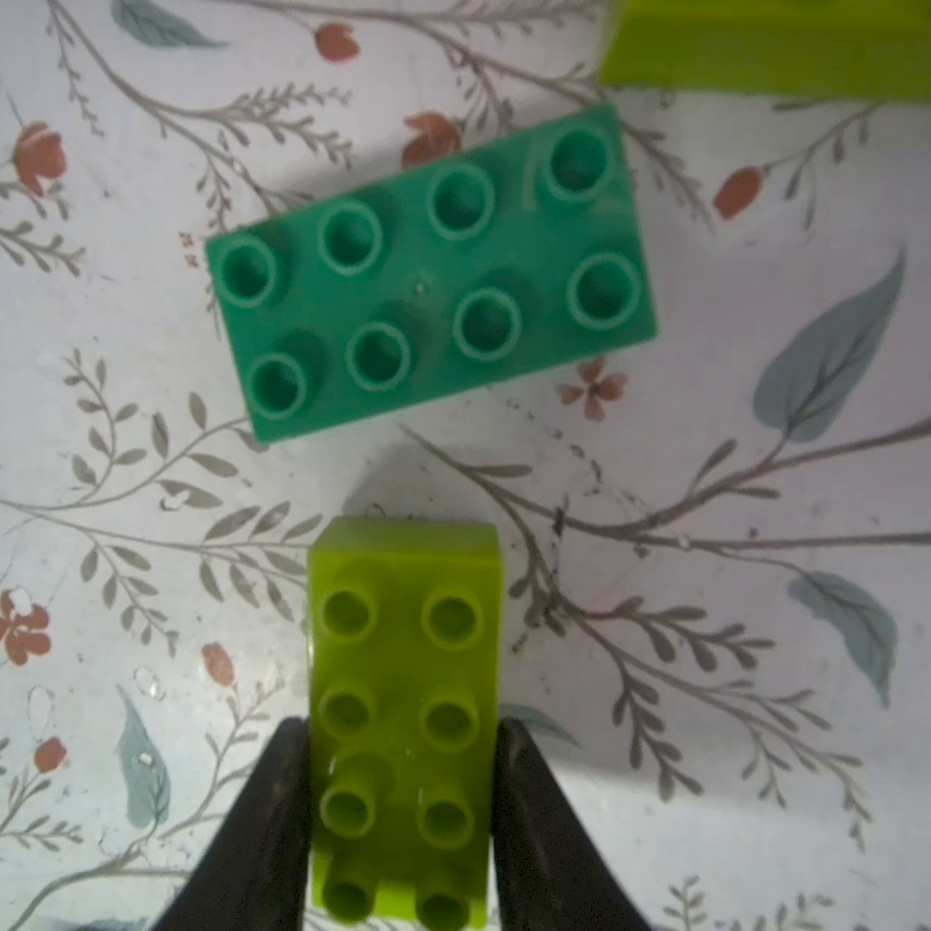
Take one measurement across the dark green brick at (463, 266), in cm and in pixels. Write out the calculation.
Actual size ≈ 6.2 cm
Edge pixels: (227, 333), (638, 218)
Size in pixels = √((638 - 227)² + (333 - 218)²) = 427 px
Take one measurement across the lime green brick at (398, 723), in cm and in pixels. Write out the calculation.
Actual size ≈ 3.1 cm
Edge pixels: (309, 720), (497, 728)
Size in pixels = √((497 - 309)² + (728 - 720)²) = 188 px
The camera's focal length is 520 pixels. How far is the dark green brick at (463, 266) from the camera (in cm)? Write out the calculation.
Depth = focal length × actual size / size in pixels = 520 × 6.2 / 427 = 7.6 cm
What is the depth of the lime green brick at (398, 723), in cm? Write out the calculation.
Depth = focal length × actual size / size in pixels = 520 × 3.1 / 188 = 8.6 cm
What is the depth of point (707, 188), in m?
0.088
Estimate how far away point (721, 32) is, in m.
0.072
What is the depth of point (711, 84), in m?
0.084
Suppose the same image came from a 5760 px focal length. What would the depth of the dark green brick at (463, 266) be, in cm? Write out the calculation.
Depth = focal length × actual size / size in pixels = 5760 × 6.2 / 427 = 83.6 cm
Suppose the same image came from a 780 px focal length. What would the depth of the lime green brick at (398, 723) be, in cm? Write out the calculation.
Depth = focal length × actual size / size in pixels = 780 × 3.1 / 188 = 12.9 cm
